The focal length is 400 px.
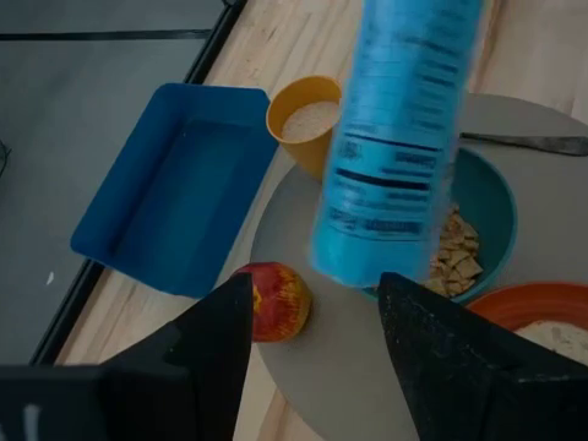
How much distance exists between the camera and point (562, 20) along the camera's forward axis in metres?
0.439

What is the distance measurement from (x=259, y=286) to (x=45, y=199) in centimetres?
218.5

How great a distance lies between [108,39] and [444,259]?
286.2 cm

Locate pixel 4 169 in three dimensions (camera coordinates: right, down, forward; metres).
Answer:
(-1.758, -0.308, 2.347)

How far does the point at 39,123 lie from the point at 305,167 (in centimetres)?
262.8

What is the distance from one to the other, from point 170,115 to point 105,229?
0.604 ft

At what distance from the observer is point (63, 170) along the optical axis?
7.005 ft

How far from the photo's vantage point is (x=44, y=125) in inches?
94.46

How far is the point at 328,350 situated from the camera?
37.1 cm

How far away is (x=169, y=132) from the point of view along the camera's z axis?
0.571 meters

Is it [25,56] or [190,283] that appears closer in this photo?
[190,283]

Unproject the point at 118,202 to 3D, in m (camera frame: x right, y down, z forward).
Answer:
(-0.235, -0.024, 0.523)

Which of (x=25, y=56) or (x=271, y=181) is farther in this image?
(x=25, y=56)

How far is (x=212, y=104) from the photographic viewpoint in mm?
527

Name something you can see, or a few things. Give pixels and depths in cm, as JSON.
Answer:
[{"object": "metal spoon", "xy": [528, 145], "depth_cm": 38.9}, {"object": "apple", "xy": [277, 300], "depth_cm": 32.9}]

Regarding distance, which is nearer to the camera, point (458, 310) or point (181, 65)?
point (458, 310)

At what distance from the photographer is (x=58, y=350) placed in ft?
1.608

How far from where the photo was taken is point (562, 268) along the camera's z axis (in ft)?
1.099
